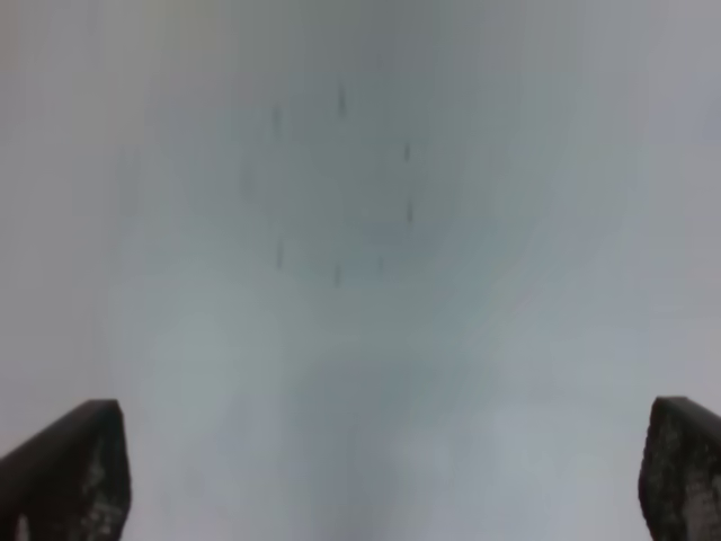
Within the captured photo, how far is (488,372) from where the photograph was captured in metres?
0.328

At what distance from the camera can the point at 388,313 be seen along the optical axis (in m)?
0.323

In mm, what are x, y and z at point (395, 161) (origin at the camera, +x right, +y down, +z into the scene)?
(15, -50, 311)

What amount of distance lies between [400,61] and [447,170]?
0.172 ft

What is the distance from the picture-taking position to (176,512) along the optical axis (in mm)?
342

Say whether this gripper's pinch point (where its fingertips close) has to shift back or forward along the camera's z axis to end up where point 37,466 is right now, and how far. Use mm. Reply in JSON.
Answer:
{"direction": "back", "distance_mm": 21}

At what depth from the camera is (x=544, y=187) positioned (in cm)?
31.3

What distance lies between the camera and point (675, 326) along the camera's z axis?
32.3cm

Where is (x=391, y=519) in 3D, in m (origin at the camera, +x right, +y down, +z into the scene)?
(0.014, 0.123, 0.342)

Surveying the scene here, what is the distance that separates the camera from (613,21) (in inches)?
11.83

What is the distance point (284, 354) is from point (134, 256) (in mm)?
83

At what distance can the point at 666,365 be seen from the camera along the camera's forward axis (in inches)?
12.86

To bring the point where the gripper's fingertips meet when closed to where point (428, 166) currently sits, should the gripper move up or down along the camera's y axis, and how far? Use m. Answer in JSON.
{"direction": "up", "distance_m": 0.078}

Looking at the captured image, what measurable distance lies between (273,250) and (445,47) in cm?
11.9

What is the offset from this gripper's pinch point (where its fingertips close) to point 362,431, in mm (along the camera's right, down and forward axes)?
(-3, 48, 214)

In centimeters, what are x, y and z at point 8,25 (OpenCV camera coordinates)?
(-15.5, -10.7, 30.2)

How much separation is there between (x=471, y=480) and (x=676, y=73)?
21.0cm

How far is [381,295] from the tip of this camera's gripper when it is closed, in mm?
203

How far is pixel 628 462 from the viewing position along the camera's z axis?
0.335 meters

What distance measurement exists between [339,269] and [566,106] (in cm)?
12.5

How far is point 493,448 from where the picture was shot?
335 mm
